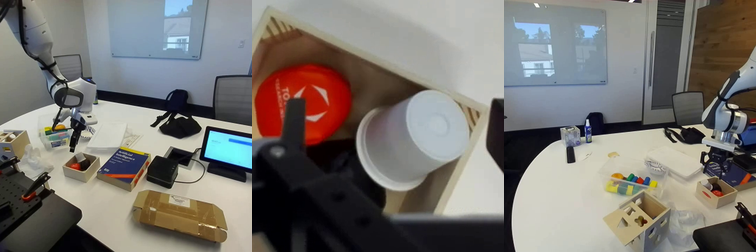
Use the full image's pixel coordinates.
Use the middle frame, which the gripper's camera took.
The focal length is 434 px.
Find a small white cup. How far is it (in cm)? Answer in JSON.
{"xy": [415, 138], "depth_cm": 20.3}
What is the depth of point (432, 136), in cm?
20.5
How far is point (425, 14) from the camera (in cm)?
29.5
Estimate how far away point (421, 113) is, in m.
0.21
